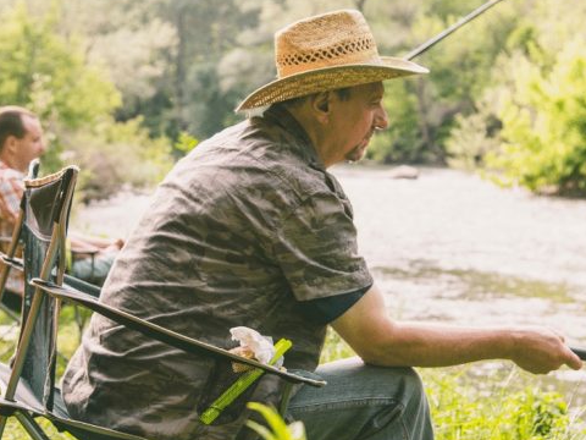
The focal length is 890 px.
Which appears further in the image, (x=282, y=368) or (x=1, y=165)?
(x=1, y=165)

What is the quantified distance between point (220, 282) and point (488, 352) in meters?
0.61

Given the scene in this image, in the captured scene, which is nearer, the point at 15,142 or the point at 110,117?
the point at 15,142

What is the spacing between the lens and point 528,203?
52.7ft

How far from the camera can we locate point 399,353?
1.89 meters

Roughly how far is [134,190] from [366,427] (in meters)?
17.5

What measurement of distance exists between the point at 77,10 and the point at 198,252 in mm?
27900

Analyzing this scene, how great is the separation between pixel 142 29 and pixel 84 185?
14638 millimetres

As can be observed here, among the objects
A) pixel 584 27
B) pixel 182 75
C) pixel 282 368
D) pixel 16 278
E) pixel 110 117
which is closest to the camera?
pixel 282 368

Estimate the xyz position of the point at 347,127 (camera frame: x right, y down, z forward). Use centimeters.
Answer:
(13, -21, 204)

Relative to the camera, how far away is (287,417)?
6.13ft

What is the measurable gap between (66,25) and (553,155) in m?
16.6

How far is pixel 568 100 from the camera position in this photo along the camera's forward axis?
17.2 m

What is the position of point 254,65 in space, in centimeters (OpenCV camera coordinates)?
(-137, -552, 3169)

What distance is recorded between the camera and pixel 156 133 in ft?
95.6

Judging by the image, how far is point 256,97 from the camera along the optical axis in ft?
6.78

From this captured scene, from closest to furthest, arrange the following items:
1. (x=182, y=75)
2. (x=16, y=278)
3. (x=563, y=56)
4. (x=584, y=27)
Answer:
1. (x=16, y=278)
2. (x=563, y=56)
3. (x=584, y=27)
4. (x=182, y=75)

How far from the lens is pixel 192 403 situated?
5.79 ft

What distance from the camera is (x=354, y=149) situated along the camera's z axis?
2081 mm

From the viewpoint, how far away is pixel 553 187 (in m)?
17.2

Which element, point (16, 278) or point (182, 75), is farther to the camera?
point (182, 75)

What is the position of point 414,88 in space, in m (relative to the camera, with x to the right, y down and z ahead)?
(4.08, -4.41, 29.61)

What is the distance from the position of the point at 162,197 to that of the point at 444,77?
29.6 m
